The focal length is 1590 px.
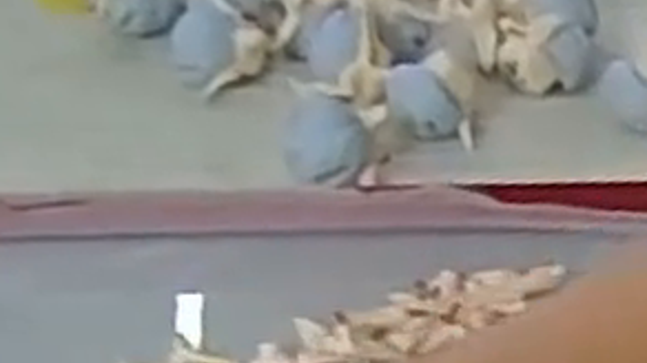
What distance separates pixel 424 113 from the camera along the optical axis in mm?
443

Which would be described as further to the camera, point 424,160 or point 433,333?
point 424,160

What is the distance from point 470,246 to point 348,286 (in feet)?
0.112

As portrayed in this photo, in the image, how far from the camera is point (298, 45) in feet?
1.633

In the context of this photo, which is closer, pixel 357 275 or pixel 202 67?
pixel 357 275

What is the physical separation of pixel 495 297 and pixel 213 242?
80 mm

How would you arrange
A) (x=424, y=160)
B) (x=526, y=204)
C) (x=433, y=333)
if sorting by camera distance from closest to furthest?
(x=433, y=333), (x=526, y=204), (x=424, y=160)

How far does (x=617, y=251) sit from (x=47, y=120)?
0.179m

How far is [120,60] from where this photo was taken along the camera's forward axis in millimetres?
504

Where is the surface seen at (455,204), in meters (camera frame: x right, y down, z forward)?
(0.033, 0.006, 0.400)

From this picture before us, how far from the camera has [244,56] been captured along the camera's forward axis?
47.6 cm

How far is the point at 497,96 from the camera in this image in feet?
1.551

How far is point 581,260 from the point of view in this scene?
0.401m

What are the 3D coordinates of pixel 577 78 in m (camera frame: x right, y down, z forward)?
(0.075, -0.030, 0.469)

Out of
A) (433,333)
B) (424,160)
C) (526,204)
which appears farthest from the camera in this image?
(424,160)

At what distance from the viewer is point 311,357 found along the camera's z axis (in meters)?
0.358

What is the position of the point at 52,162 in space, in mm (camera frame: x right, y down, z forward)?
(-78, -5, 456)

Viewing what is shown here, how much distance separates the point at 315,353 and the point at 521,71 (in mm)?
147

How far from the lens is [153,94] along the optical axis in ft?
1.573

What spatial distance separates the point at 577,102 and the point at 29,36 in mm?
183

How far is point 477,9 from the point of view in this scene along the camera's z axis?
0.479 m

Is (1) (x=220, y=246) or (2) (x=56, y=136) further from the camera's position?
(2) (x=56, y=136)

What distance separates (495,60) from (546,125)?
2.9 cm
